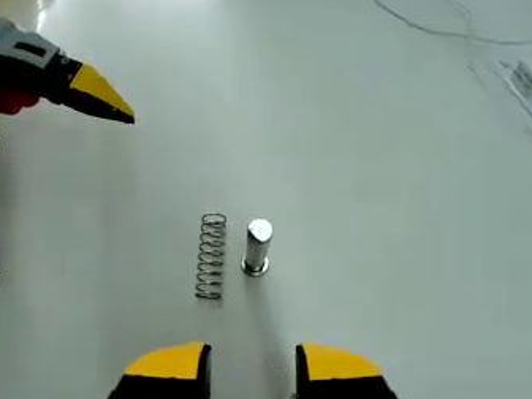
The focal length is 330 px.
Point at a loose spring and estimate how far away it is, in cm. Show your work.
Location: (212, 257)
Endpoints: (208, 300), (213, 214)
Size in pixels = sqrt((213 - 208)^2 + (300 - 214)^2) = 86 px
True size: about 5.5 cm
Distance from the camera = focal length * true size / size in pixels = 330 * 5.5 / 86 = 21.1 cm
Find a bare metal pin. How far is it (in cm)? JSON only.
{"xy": [255, 244], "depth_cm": 15.2}
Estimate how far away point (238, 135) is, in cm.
24.7
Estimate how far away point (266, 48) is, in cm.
30.0
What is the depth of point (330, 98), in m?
0.271
